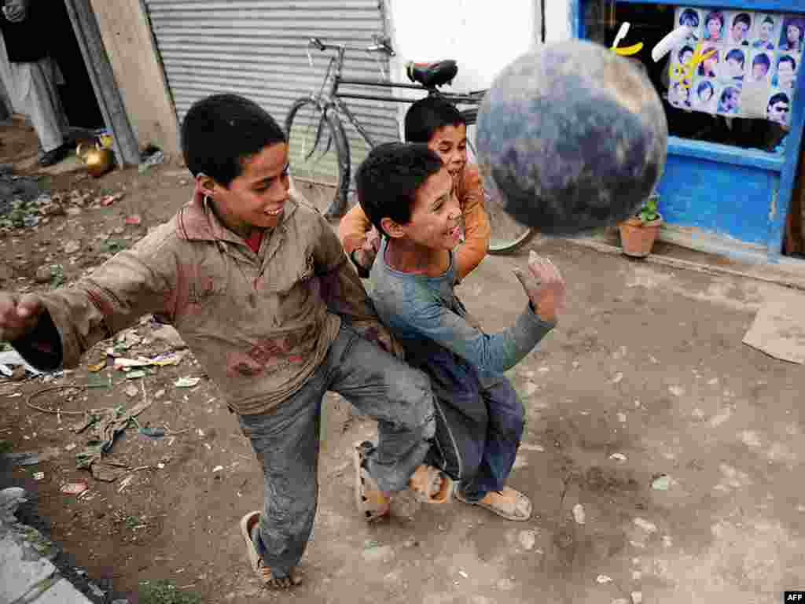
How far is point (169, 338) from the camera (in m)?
4.500
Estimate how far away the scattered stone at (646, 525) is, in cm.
273.0
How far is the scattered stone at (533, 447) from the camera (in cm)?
318.8
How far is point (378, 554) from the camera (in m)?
2.787
